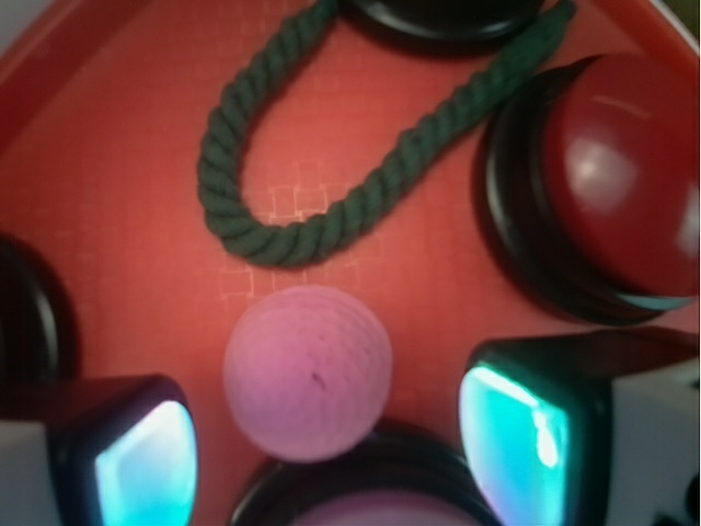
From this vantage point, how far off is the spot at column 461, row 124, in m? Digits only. 0.112
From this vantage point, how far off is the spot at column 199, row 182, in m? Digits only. 0.109
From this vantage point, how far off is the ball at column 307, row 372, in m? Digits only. 0.076
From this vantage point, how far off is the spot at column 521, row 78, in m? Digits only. 0.114
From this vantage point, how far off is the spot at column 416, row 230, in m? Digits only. 0.117
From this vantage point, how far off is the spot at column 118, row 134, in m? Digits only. 0.119
